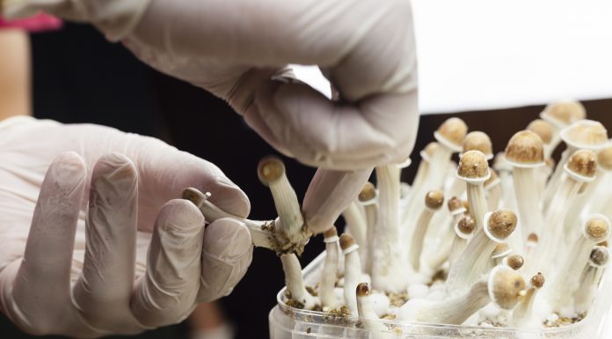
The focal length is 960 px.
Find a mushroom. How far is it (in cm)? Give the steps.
Location: (469, 299)
Edge pixels: (402, 320), (524, 282)
Apparent size = sqrt((524 - 402)^2 + (320 - 282)^2) = 128 px
Real size: about 4.9 cm
Depth = focal length * real size / apparent size = 960 * 4.9 / 128 = 36.8 cm
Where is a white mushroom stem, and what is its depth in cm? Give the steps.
Location: (388, 234)
Edge pixels: (388, 165), (389, 291)
Apparent size = sqrt((389 - 388)^2 + (291 - 165)^2) = 126 px
Real size: about 5.8 cm
Depth = focal length * real size / apparent size = 960 * 5.8 / 126 = 44.2 cm
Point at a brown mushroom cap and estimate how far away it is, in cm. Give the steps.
Location: (586, 134)
Edge pixels: (561, 134), (607, 133)
Apparent size = sqrt((607 - 561)^2 + (134 - 133)^2) = 46 px
Real size: about 2.1 cm
Depth = focal length * real size / apparent size = 960 * 2.1 / 46 = 43.8 cm
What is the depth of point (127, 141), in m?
0.48
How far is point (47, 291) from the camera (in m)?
0.43
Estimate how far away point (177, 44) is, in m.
0.31
